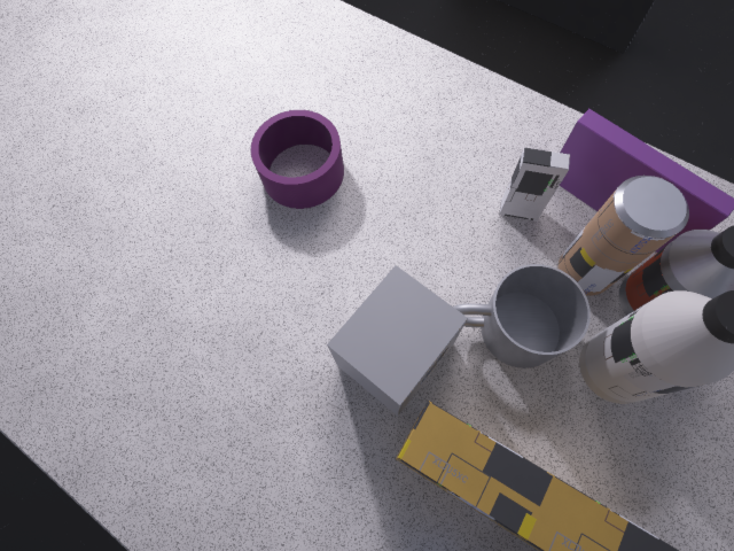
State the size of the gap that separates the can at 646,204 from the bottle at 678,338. roughly 36 mm
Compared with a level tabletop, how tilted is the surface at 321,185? roughly 90 degrees
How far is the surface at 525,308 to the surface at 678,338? roughly 155 mm
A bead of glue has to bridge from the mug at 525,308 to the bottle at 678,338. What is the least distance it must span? roughly 18 mm
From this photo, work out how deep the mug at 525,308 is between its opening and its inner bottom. roughly 63 mm
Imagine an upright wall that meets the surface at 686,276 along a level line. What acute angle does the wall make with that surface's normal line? roughly 54 degrees
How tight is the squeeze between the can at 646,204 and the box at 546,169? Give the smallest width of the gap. roughly 43 mm
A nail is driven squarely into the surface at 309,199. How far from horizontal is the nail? roughly 0 degrees
